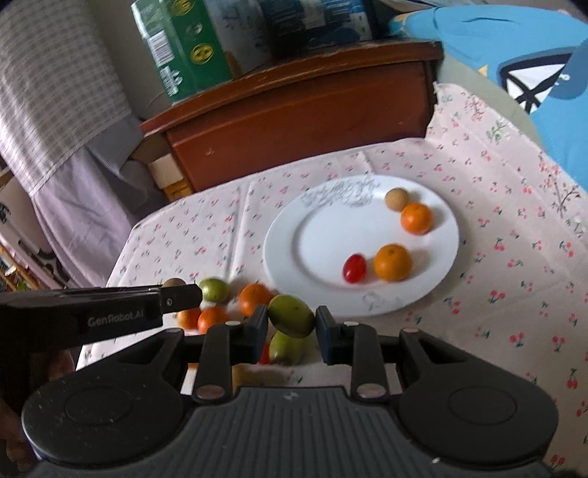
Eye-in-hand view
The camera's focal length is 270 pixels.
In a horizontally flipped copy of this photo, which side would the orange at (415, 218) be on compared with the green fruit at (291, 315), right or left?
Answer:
left
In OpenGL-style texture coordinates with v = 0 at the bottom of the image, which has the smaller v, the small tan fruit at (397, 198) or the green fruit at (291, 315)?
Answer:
the green fruit
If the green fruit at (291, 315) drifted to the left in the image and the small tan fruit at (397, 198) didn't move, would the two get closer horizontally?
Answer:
no
